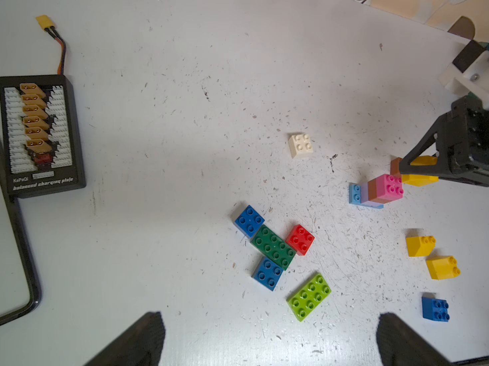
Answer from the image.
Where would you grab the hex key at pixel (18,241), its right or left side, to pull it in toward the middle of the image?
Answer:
right
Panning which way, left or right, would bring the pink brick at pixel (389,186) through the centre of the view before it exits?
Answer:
right
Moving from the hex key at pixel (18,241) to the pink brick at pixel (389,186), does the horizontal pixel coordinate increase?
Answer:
yes
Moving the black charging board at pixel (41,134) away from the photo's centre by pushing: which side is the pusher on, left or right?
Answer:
right
